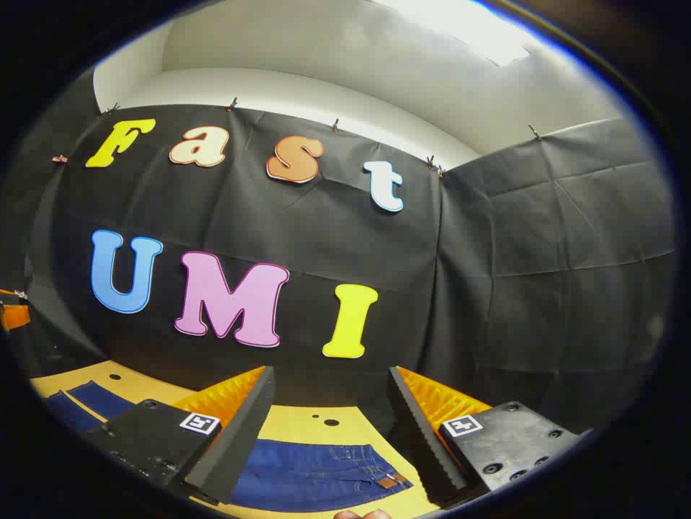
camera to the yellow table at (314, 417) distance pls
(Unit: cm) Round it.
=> It's 62 cm away.
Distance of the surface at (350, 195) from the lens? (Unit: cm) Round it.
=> Around 83 cm.
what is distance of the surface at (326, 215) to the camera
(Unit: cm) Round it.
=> Approximately 78 cm.
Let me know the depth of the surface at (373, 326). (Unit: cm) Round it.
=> Looks like 81 cm.
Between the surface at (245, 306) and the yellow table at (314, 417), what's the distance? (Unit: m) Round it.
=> Estimated: 0.50 m.
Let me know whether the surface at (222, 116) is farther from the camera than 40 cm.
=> Yes
